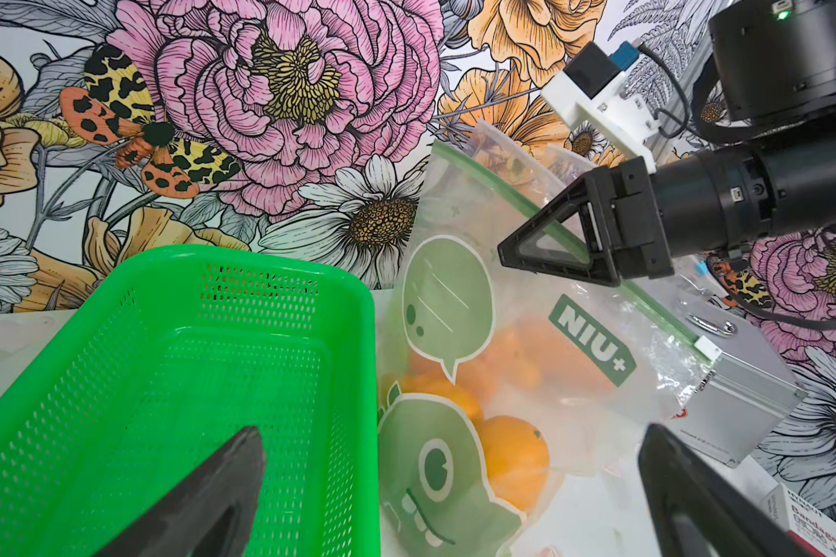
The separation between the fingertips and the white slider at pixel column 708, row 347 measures 23 cm.
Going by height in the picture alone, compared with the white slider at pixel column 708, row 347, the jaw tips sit lower.
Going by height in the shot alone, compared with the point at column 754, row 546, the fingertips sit higher.
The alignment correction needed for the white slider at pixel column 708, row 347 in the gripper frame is 16 cm right and 9 cm down.
